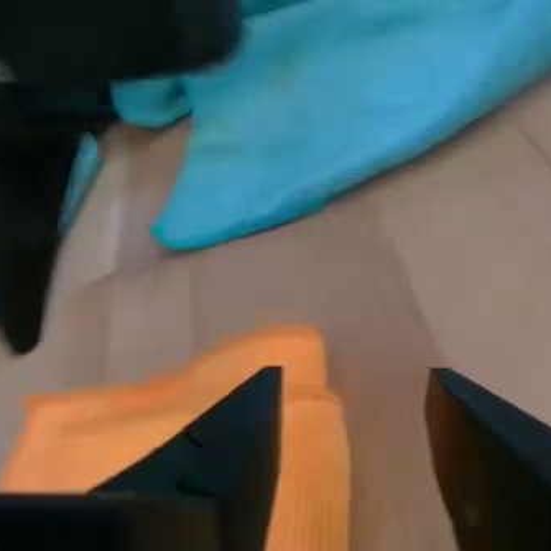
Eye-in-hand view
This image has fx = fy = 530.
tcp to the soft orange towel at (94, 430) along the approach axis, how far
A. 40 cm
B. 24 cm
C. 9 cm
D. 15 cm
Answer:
C.
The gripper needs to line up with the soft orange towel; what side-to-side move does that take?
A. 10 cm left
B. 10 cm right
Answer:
A.
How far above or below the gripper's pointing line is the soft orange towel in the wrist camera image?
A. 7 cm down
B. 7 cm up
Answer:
A.
